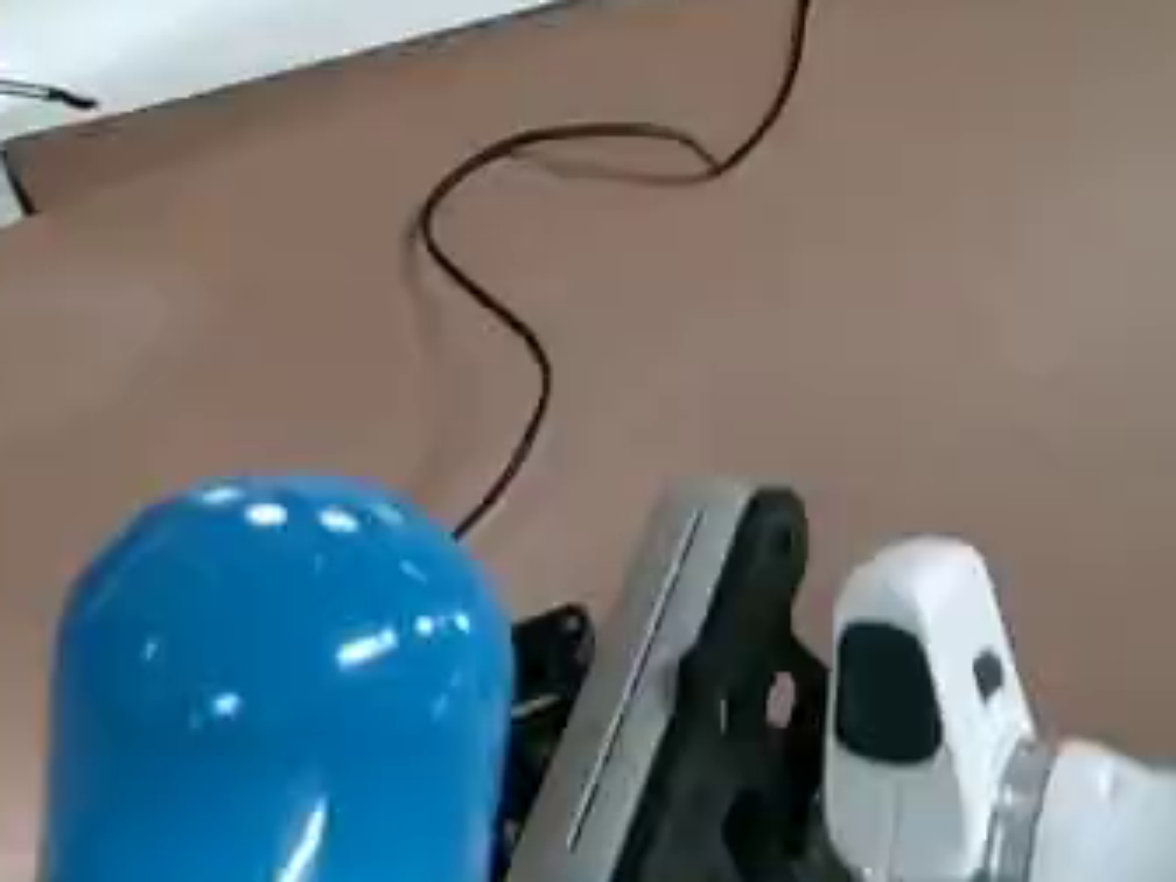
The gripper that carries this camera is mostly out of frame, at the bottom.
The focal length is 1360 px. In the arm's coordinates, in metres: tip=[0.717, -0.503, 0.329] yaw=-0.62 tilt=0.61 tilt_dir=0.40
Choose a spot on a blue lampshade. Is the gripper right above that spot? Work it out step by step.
Blue lampshade: pixel (274, 775)
Spot straight below the gripper: (389, 878)
Error right in the picture ≈ -0.019 m
Error up in the picture ≈ 0.007 m
Picture right, in the arm's axes = (cos(yaw), sin(yaw)) = (cos(-0.62), sin(-0.62)) = (0.814, -0.581)
Picture up, in the arm's axes = (-sin(yaw), cos(yaw)) = (0.581, 0.814)
Move = error right · picture right + error up · picture up = -0.019 · (0.814, -0.581) + 0.007 · (0.581, 0.814) = (-0.011, 0.017) m
Goal = tip + move = (0.717, -0.503) + (-0.011, 0.017) = (0.706, -0.486) m
Distance to move = √((-0.011)² + 0.017²) = 0.02025 m
Lined up (within 0.02 m)? 0.02025 ≥ 0.02, so no
